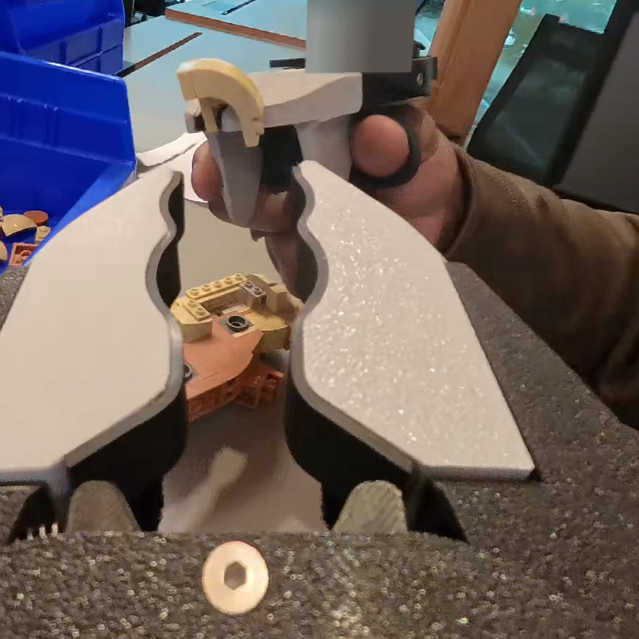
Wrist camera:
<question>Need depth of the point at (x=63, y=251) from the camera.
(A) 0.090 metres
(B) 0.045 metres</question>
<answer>(A) 0.090 metres</answer>
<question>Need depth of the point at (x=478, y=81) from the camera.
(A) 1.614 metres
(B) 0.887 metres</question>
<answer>(A) 1.614 metres</answer>
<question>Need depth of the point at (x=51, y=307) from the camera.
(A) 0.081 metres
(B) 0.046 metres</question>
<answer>(A) 0.081 metres</answer>
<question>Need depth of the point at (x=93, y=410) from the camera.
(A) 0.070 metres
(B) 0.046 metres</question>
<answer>(A) 0.070 metres</answer>
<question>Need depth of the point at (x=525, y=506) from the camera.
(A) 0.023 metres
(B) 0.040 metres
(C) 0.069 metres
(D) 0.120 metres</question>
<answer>(C) 0.069 metres</answer>
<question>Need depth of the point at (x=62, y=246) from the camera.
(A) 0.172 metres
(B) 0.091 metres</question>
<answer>(B) 0.091 metres</answer>
